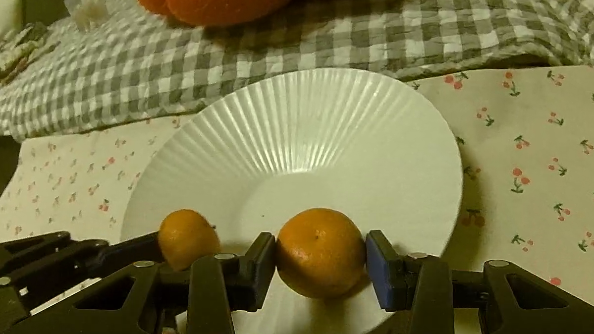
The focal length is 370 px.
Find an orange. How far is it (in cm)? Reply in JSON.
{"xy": [319, 246], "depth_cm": 13.0}
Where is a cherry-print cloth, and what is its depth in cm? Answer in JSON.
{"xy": [591, 169], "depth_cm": 18.8}
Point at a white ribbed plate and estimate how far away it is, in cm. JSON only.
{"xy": [349, 140], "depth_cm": 24.3}
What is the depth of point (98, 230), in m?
0.272
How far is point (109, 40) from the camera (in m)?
0.411
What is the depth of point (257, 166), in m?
0.259
